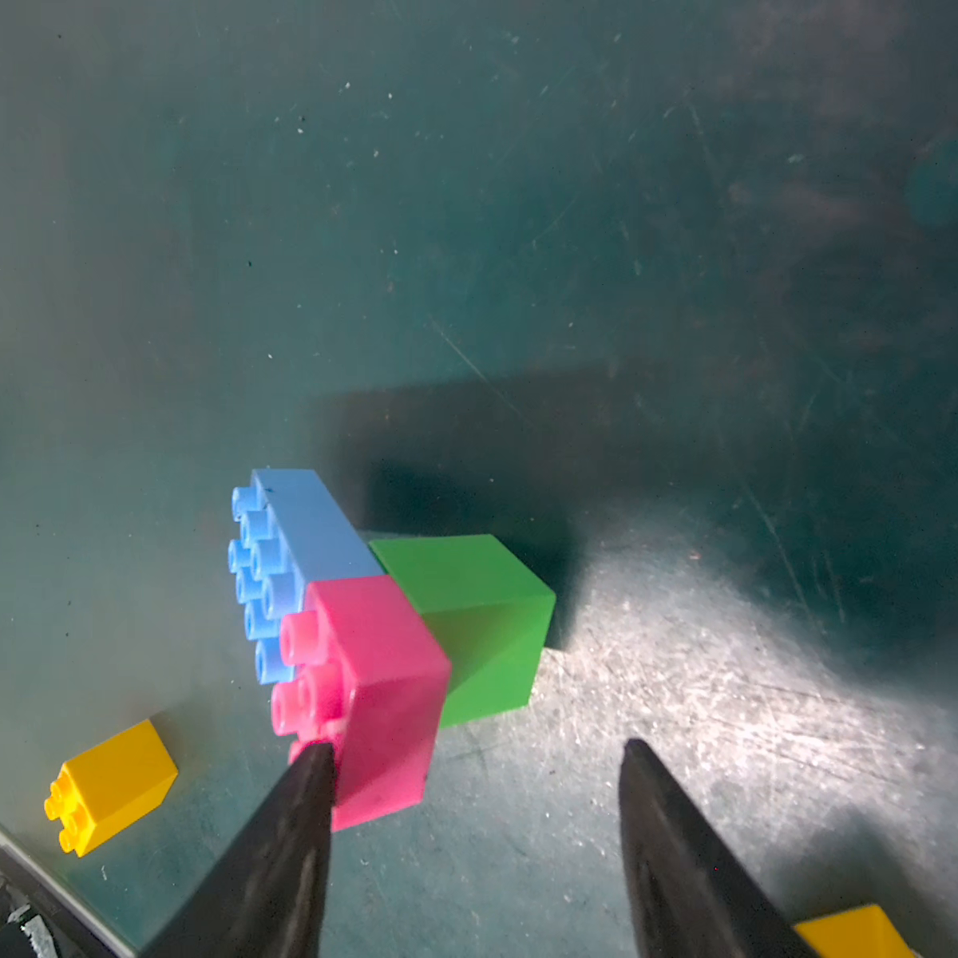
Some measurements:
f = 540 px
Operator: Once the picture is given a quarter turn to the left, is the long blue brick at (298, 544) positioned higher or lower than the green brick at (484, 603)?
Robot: lower
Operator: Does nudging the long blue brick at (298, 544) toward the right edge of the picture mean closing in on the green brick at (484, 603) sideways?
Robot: yes
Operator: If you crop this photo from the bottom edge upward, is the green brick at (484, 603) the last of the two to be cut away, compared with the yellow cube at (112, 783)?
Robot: yes
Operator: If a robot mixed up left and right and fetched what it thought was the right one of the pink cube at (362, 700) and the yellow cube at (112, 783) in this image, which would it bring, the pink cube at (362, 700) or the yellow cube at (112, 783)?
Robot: the yellow cube
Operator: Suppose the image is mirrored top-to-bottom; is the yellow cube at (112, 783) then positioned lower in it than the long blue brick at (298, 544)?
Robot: no
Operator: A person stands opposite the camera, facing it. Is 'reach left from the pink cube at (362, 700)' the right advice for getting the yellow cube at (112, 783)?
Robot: no
